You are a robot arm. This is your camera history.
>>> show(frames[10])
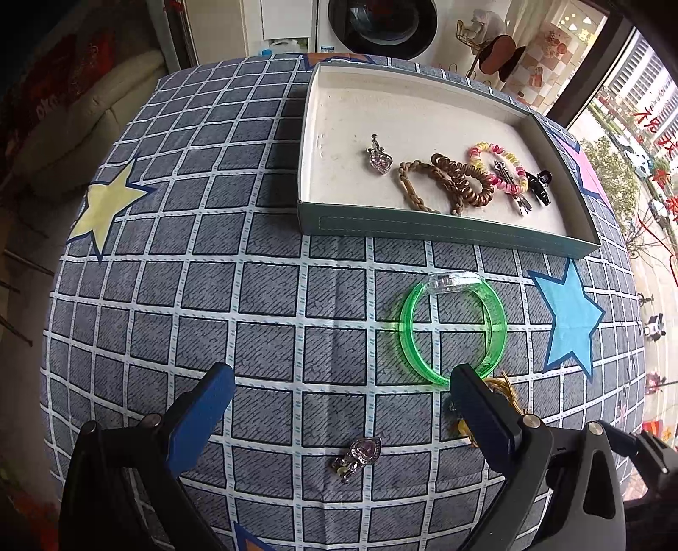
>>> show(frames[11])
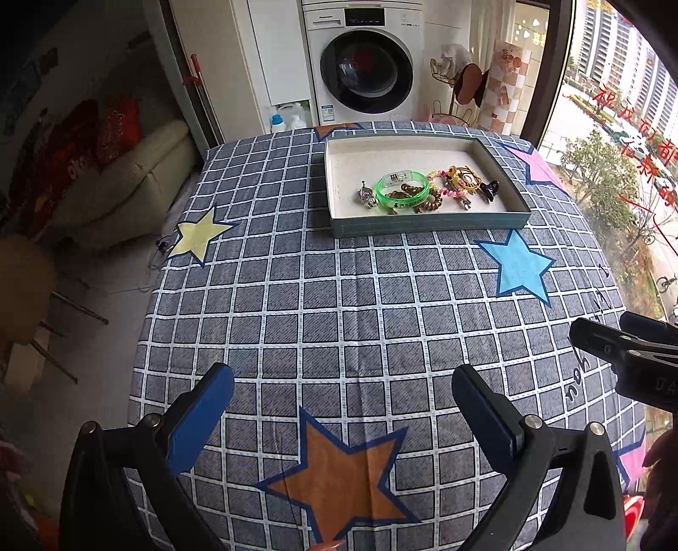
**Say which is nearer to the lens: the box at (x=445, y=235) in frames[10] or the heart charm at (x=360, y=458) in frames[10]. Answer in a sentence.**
The box at (x=445, y=235) in frames[10] and the heart charm at (x=360, y=458) in frames[10] differ in depth, and the closer of them is the heart charm.

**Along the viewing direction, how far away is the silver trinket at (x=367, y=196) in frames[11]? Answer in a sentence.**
The range from the camera to the silver trinket at (x=367, y=196) in frames[11] is 35 centimeters.

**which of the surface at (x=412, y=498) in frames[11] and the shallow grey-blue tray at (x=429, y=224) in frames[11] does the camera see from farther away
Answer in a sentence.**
For the surface at (x=412, y=498) in frames[11] versus the shallow grey-blue tray at (x=429, y=224) in frames[11], the deeper object is the shallow grey-blue tray at (x=429, y=224) in frames[11].

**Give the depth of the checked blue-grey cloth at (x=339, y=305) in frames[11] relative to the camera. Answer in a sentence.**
The depth at the checked blue-grey cloth at (x=339, y=305) in frames[11] is 29 centimeters.

